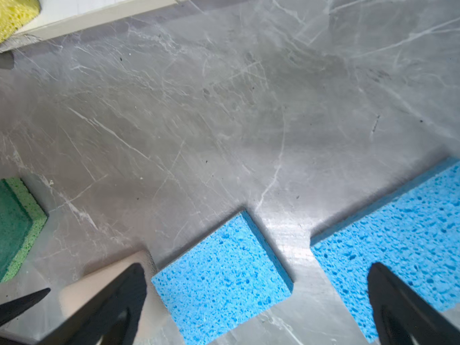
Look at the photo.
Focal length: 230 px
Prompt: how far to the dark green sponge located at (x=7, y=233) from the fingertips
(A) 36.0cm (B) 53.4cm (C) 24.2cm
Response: (A) 36.0cm

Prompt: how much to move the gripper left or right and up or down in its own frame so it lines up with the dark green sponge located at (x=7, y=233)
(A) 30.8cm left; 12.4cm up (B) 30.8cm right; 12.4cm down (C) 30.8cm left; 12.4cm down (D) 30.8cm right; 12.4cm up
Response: (C) 30.8cm left; 12.4cm down

